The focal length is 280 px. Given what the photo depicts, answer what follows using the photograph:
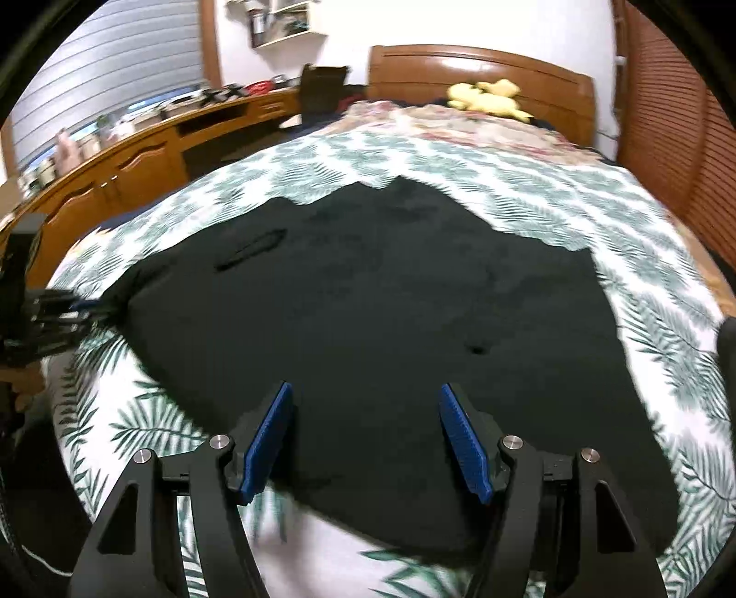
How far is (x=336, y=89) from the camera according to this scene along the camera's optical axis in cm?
110.3

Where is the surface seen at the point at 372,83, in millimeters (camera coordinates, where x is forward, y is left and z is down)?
(1408, -47, -1488)

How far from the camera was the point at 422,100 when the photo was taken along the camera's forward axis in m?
1.365

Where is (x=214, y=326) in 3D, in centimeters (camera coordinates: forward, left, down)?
(16.3, 9.5, 0.8)

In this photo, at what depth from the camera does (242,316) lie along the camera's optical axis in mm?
167

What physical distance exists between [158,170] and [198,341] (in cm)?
117.5

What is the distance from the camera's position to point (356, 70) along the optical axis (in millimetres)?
1424

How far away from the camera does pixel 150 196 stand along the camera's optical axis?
0.836 m

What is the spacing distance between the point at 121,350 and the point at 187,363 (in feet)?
0.204

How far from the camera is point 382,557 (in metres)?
0.077

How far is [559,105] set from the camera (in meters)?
1.047

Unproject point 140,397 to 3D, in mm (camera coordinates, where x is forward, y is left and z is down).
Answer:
(122, 131, 49)

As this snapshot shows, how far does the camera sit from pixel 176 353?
147 millimetres

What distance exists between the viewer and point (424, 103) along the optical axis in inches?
54.02
